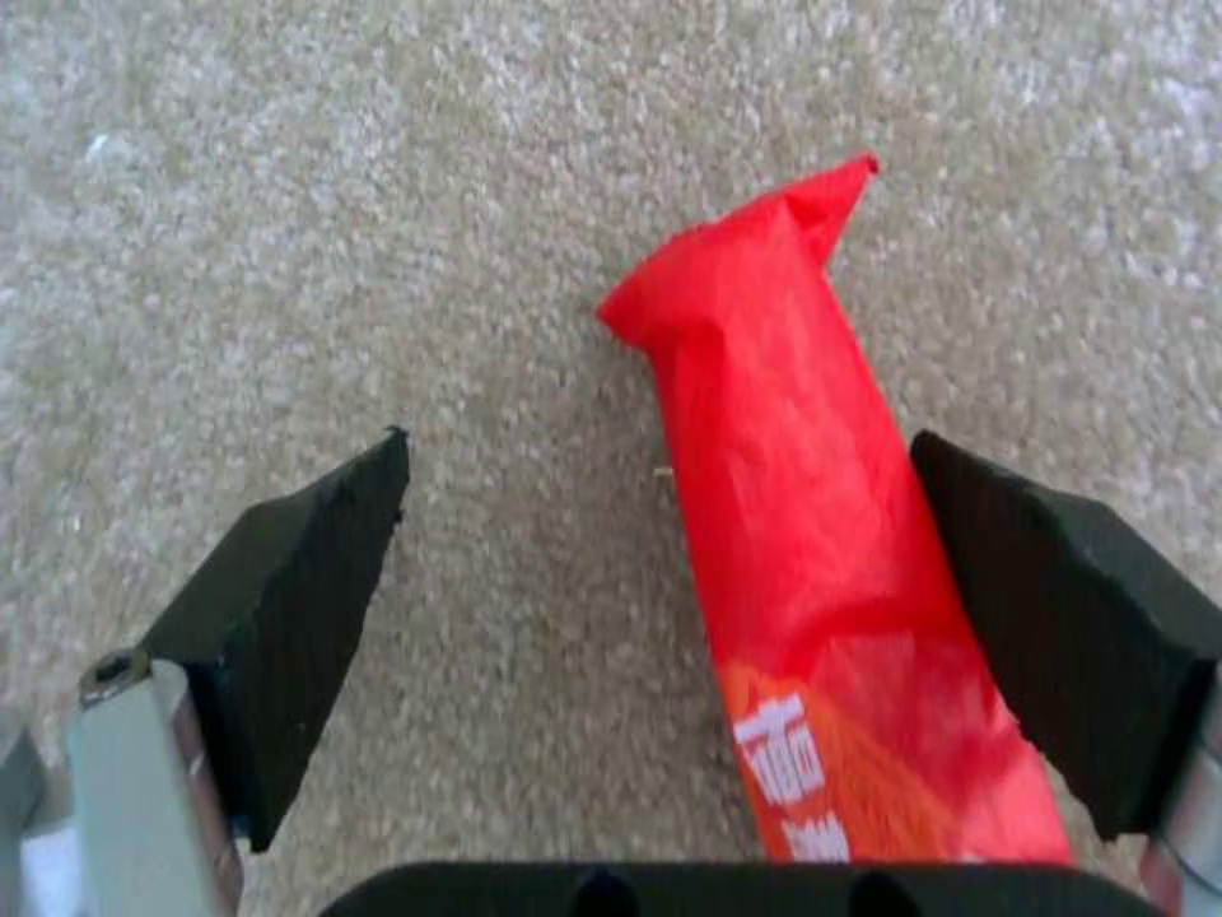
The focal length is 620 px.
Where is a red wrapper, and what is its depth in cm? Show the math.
Pixel: (880, 743)
Edge pixels: (697, 584), (932, 518)
Apparent span = sqrt((932 - 697)^2 + (584 - 518)^2) = 244 px
Actual span ≈ 4.0 cm
Depth = focal length * actual span / apparent span = 620 * 4.0 / 244 = 10.2 cm
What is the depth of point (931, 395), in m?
0.13
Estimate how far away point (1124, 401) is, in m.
0.13
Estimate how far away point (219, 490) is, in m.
0.13
